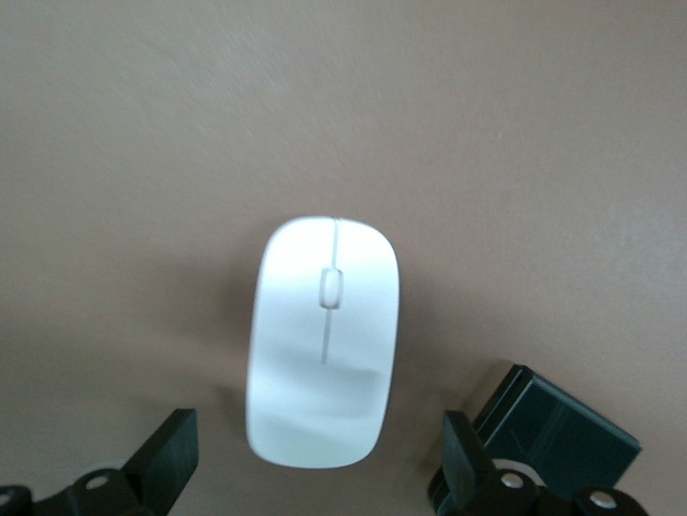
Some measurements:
d(the surface at 327,245, the surface at 609,429) (centimetres) = 16
shallower of the surface at 404,446 and the surface at 177,25 = surface at 177,25
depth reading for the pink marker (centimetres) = No pink marker in this image
